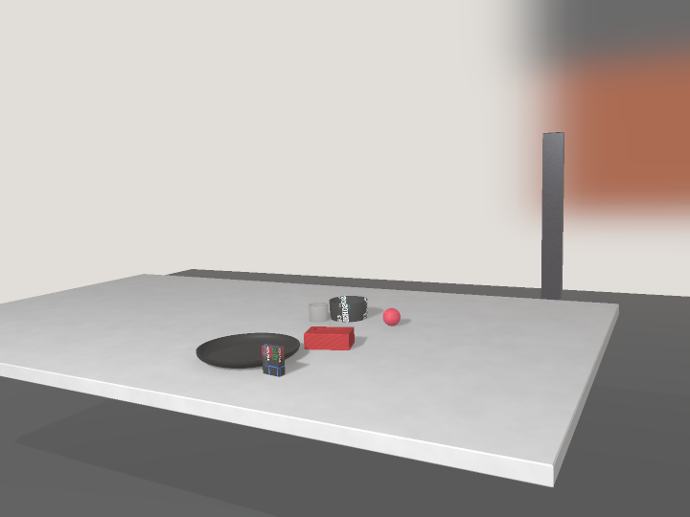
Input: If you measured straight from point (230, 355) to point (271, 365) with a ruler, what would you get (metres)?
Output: 0.164
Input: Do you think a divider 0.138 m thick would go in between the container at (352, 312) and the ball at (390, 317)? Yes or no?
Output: no
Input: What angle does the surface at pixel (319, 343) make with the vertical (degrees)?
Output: 0
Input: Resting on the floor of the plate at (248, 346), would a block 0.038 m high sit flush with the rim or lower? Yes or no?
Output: no
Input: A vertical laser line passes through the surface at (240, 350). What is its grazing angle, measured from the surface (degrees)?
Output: 90
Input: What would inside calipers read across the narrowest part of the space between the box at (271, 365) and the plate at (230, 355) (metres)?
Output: 0.008
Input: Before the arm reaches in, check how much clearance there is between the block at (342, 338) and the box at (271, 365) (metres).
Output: 0.150
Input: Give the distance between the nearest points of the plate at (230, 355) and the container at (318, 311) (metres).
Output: 0.196
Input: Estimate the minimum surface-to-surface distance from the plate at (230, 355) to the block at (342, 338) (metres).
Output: 0.012
